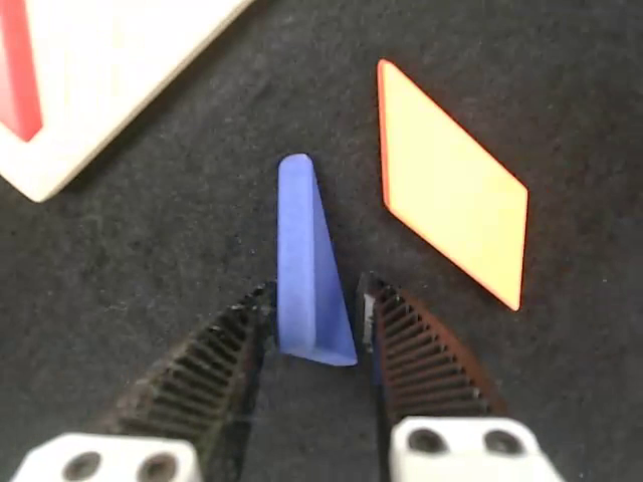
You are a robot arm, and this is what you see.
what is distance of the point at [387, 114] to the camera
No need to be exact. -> 11 cm
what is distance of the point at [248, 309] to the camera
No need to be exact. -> 11 cm
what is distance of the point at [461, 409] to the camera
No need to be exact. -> 8 cm
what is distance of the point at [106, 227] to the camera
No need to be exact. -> 12 cm
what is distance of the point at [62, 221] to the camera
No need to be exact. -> 12 cm
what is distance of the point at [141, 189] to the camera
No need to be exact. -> 11 cm
